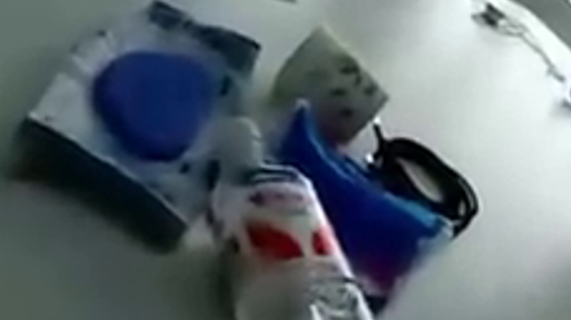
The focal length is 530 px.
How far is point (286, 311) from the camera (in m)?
0.226
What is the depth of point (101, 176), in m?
0.271
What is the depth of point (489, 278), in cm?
38.1
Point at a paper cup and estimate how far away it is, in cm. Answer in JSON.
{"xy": [321, 73], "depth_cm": 41.2}
